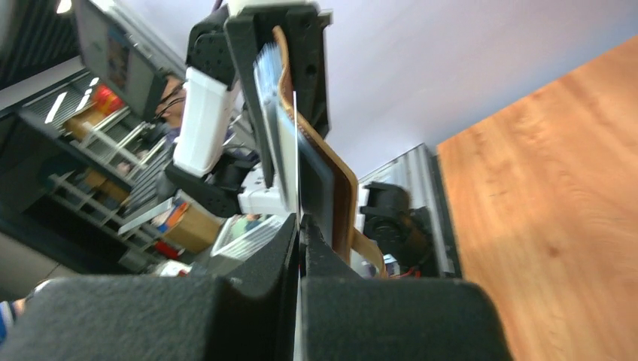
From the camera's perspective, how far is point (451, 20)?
59.0 cm

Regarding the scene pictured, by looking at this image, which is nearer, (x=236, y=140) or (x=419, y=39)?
(x=419, y=39)

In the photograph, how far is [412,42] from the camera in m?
0.626

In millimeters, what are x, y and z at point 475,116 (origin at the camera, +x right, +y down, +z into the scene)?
(342, -133, 693)

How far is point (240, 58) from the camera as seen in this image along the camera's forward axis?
234 mm

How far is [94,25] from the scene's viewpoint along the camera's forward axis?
57.8 centimetres

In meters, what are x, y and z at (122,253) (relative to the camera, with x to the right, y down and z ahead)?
(-2.566, 0.987, 4.255)

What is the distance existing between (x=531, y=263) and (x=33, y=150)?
204.78 inches

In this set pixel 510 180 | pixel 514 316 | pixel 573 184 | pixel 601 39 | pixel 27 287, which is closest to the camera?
pixel 514 316

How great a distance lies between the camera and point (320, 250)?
99mm

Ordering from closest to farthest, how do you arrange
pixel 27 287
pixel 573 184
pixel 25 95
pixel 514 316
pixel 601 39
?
pixel 514 316, pixel 573 184, pixel 601 39, pixel 27 287, pixel 25 95

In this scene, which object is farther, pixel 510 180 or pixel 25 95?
pixel 25 95

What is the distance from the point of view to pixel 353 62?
0.668m

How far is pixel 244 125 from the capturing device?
0.698 metres

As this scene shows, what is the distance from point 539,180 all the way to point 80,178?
16.417 feet

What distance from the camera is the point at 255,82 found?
236 millimetres

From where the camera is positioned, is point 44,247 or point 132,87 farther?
point 44,247

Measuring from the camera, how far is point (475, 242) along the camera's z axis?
48.5 cm

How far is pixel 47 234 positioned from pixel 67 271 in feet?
1.702

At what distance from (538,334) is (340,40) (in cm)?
56.9

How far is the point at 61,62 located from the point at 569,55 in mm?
5355

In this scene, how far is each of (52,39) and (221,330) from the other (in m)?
4.976

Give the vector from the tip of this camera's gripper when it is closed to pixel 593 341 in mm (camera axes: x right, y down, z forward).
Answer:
(279, 141, 168)

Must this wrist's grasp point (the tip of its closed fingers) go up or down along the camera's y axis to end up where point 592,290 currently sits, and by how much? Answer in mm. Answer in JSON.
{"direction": "down", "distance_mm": 101}

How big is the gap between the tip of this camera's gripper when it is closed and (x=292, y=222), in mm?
21

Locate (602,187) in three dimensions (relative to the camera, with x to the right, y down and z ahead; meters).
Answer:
(0.363, 0.011, 0.407)

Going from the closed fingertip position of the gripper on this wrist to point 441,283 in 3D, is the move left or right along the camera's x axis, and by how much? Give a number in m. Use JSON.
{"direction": "right", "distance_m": 0.019}
